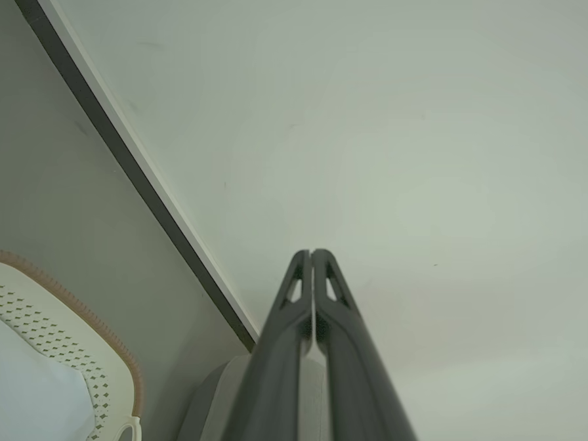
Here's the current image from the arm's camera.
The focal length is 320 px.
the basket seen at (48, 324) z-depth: 39.6 cm
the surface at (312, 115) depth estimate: 60.2 cm
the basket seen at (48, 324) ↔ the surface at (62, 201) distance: 25.4 cm
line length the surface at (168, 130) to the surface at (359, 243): 47.4 cm
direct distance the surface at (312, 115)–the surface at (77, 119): 45.5 cm
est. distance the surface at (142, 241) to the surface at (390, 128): 57.2 cm
